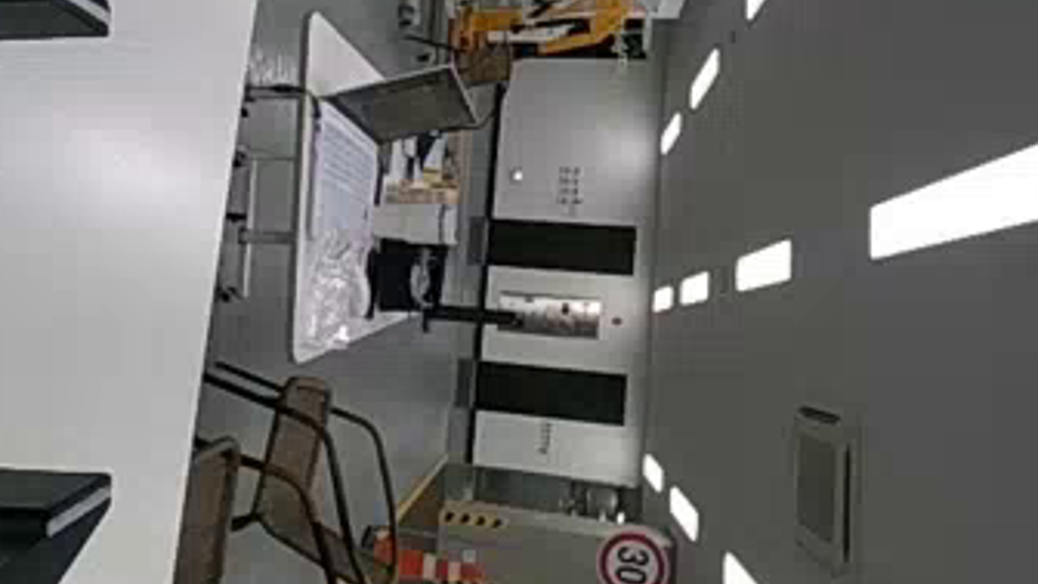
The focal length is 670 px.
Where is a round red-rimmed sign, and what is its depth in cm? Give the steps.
Location: (631, 557)
Edges: (600, 568), (668, 568)
Apparent span = 668 − 600 = 68 px
Real span ≈ 44.0 cm
Distance = focal length × real span / apparent span = 670 × 44.0 / 68 = 433.5 cm
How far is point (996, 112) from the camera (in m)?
2.520
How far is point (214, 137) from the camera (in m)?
0.614
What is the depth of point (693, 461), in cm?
690.2
